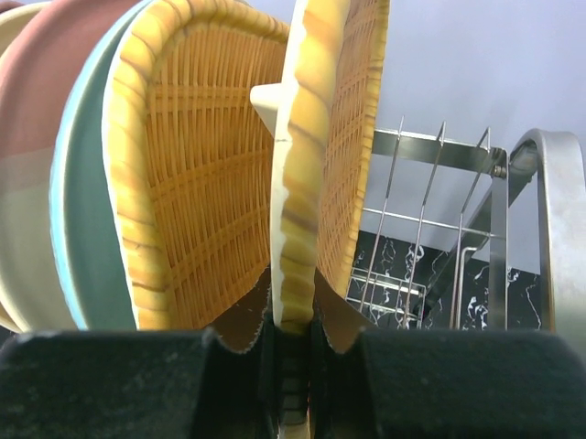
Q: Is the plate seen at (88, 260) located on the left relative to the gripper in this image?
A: Yes
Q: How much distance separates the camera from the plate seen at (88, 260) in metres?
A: Approx. 0.115 metres
